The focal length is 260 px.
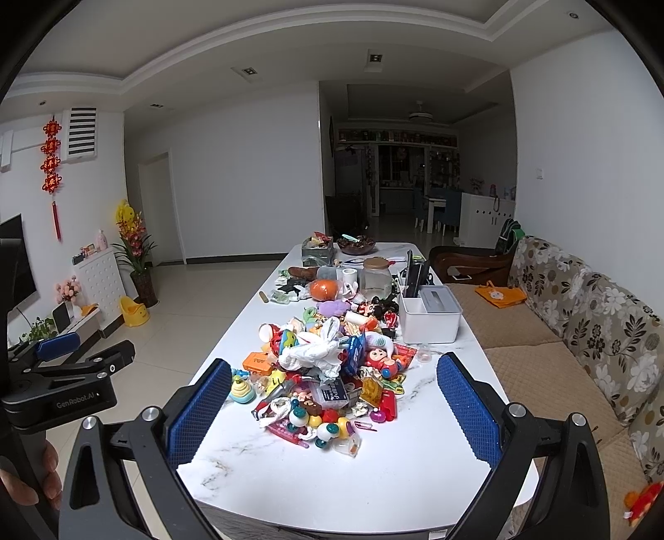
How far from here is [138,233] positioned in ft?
7.282

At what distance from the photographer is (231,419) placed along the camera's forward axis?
474 millimetres

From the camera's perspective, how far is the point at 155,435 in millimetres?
62

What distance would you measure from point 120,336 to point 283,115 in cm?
335.1

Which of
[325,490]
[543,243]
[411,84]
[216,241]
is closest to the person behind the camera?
[325,490]

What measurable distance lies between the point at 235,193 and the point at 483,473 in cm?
384.3

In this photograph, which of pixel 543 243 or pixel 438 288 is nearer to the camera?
pixel 438 288

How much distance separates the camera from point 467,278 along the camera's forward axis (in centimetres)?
195.1

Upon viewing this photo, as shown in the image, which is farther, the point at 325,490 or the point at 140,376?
the point at 140,376

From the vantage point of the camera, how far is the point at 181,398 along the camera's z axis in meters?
0.084

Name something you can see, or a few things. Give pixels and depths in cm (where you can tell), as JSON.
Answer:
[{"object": "white plastic box", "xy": [432, 320], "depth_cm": 65.7}, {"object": "flowery sofa", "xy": [602, 332]}, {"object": "long white marble table", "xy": [415, 470], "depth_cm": 35.5}, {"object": "crumpled white plastic bag", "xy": [311, 353], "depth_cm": 40.4}]

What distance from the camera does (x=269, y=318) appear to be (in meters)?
0.867

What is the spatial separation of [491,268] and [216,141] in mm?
3791

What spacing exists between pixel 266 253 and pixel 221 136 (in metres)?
1.918

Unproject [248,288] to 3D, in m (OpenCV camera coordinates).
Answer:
(-1.001, 0.003, 2.864)

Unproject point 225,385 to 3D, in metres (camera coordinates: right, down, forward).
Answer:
(-0.054, 0.048, 0.112)

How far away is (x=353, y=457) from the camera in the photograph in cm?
39.6

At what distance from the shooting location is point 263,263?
360.5 cm
